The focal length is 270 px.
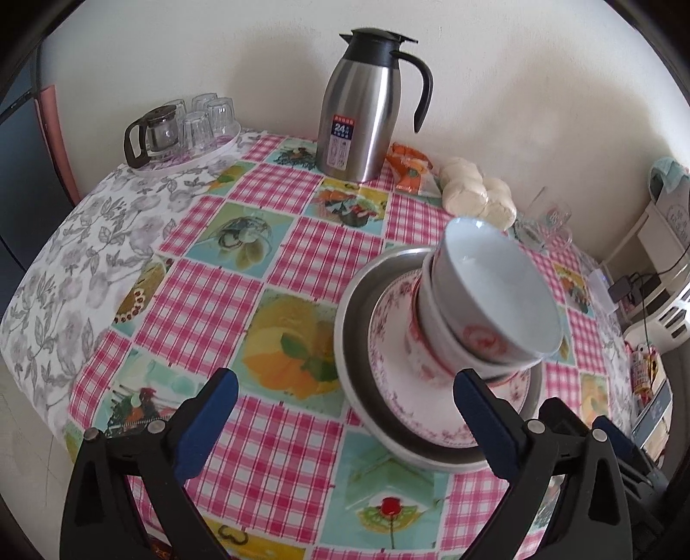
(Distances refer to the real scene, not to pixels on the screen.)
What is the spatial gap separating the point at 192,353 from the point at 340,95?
40.0 cm

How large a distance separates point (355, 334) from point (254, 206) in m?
0.26

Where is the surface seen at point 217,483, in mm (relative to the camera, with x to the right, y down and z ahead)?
(-112, 166, 171)

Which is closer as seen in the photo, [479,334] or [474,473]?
[479,334]

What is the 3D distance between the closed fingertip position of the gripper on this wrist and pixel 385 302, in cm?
12.1

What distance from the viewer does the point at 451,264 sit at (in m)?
0.13

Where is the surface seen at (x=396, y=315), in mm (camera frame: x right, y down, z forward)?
(51, 19, 256)

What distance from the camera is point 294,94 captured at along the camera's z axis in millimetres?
452

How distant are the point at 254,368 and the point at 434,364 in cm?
16.7

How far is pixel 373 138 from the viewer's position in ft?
1.21

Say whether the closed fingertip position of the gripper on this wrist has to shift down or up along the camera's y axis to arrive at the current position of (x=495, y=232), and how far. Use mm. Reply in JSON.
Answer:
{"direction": "up", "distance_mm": 85}

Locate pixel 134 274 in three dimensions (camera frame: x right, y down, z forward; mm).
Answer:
(-275, -28, 267)

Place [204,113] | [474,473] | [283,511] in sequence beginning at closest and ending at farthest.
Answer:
[283,511] < [474,473] < [204,113]

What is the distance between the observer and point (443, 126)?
45.1 centimetres

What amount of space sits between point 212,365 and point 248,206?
0.784ft

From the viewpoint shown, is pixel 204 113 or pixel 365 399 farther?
pixel 204 113

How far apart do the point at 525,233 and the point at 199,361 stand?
579 mm

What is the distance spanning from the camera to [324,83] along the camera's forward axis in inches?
16.68

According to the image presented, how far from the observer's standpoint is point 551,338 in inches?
5.36

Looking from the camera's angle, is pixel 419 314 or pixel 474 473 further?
pixel 474 473

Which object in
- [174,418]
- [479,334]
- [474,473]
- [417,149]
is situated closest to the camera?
[174,418]

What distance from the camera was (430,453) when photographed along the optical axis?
167mm

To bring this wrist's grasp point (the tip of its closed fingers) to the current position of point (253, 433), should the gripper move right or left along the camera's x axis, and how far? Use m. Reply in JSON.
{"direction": "left", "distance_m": 0.082}

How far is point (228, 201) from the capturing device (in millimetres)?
359

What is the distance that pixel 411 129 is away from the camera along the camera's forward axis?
478mm

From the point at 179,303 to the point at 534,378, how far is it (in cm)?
40.0

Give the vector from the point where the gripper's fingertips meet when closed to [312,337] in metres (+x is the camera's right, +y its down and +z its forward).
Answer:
(-0.032, 0.008, 0.139)
